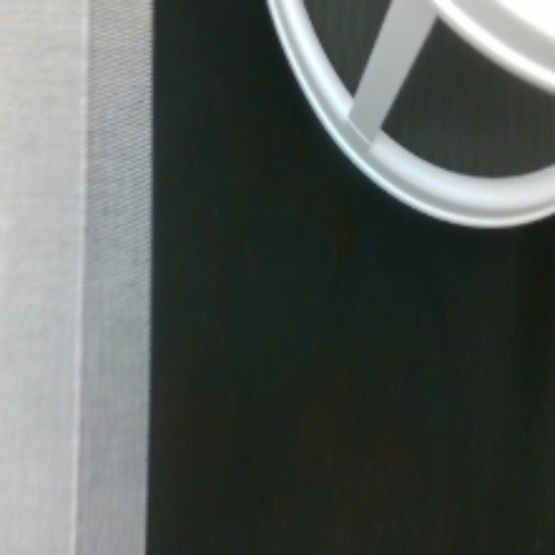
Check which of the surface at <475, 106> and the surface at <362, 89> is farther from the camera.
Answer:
the surface at <475, 106>
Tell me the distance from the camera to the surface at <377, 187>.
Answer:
16.3 in
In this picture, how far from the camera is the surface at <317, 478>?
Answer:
15.4 in
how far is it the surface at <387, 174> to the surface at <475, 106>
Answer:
2.6 in
